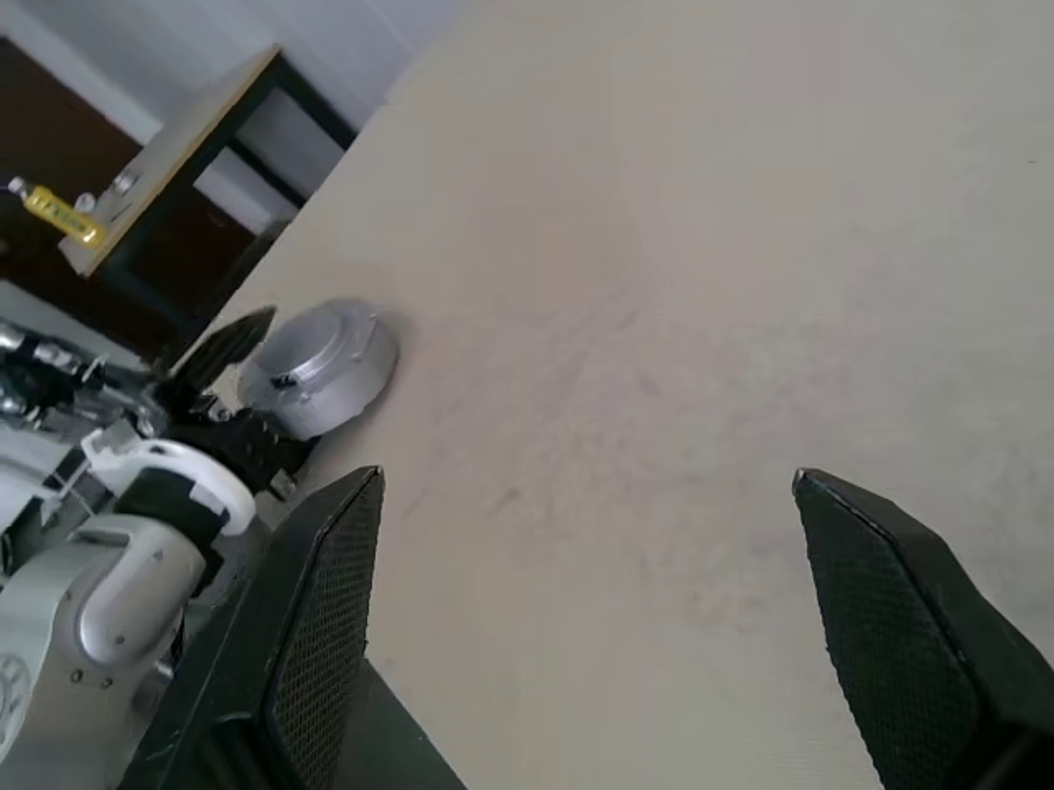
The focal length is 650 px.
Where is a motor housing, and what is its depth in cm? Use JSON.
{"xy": [317, 367], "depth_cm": 36.2}
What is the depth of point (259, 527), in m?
0.35
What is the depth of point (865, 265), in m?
0.22
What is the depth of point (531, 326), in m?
0.32
